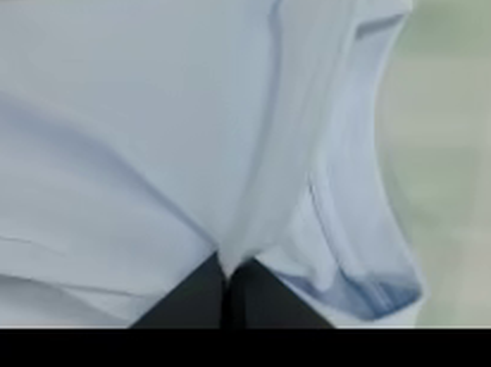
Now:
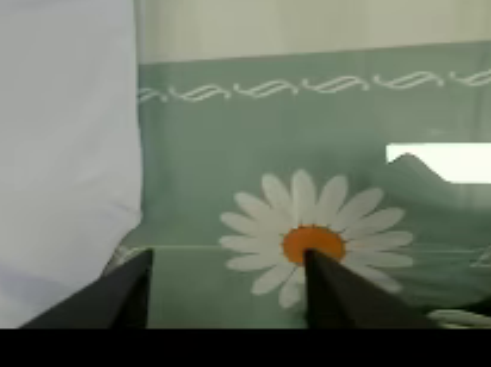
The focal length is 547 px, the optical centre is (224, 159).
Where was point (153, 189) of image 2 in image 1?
out of view
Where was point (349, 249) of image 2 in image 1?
out of view
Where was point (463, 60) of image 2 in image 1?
out of view
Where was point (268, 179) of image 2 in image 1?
out of view
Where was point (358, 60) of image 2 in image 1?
out of view
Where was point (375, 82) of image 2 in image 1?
out of view
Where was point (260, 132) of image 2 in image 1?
out of view
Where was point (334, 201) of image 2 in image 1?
out of view
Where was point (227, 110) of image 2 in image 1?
out of view
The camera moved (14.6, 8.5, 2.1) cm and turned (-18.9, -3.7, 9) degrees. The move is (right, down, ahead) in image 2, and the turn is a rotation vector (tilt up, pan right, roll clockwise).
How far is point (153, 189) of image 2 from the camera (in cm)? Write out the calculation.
In image 1: out of view, so can't triangulate
Estimated depth: about 33.8 cm
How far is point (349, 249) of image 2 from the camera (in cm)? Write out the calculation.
In image 1: out of view, so can't triangulate
Estimated depth: about 34.1 cm
